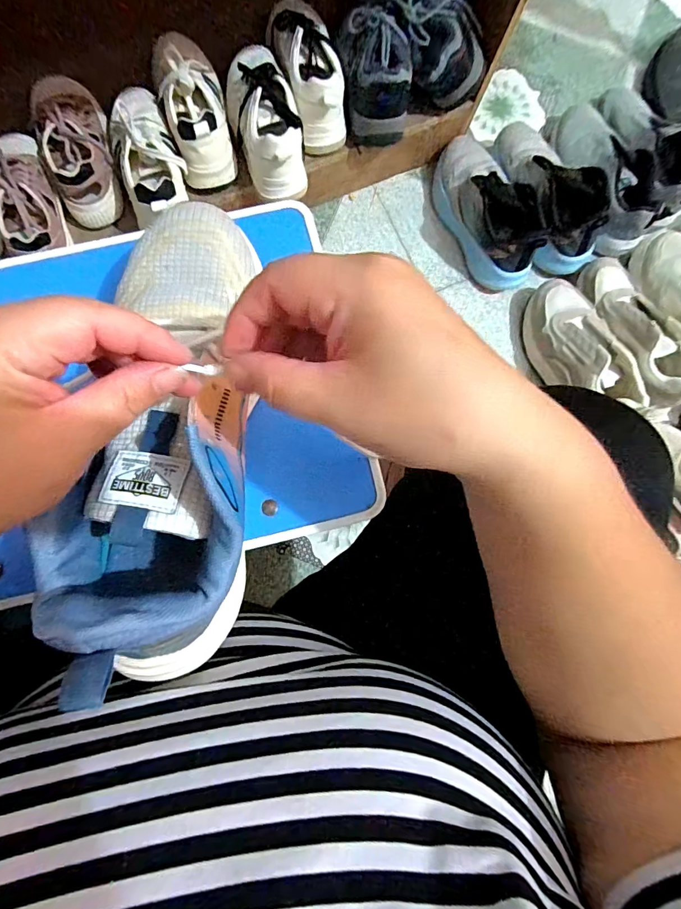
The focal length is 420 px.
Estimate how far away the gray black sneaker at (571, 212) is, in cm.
74.3
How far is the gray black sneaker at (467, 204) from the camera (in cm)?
74.5
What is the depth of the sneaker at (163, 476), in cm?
22.6
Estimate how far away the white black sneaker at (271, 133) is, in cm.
63.9
